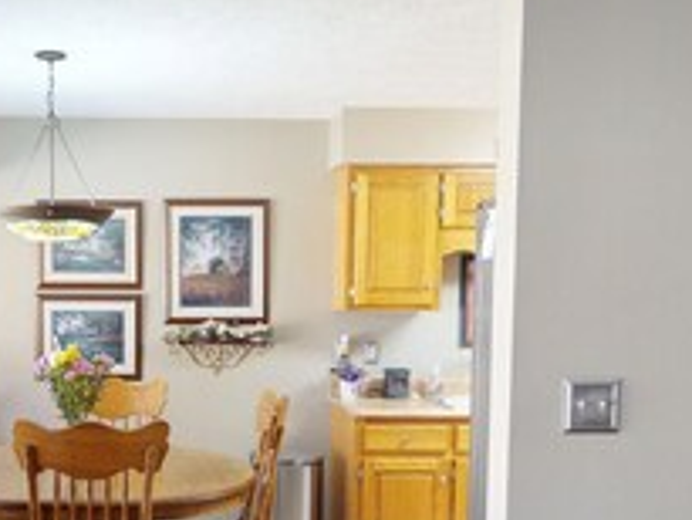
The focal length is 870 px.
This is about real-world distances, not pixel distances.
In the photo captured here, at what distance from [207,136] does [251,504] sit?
224 centimetres

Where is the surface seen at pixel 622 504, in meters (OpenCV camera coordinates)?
(0.57, 0.53, 1.98)

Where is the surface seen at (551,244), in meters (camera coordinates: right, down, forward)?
(0.40, -0.02, 1.96)

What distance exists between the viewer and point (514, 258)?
6.41 ft

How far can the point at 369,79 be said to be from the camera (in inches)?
158

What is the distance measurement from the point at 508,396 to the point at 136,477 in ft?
4.90

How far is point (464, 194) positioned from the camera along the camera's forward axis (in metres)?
4.69

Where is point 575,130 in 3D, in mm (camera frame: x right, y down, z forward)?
(443, -253, 1981)

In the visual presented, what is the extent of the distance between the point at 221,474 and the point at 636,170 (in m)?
1.83

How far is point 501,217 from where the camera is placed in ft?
6.59

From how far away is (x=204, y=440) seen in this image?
4711mm

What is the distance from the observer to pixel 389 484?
4.29 metres

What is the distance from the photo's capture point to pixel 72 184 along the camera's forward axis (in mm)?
4683

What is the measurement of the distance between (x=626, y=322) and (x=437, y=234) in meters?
2.72

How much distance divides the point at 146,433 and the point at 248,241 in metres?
2.27

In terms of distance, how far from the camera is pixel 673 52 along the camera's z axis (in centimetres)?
203

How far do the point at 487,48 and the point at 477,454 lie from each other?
63.7 inches

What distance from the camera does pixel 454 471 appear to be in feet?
14.3
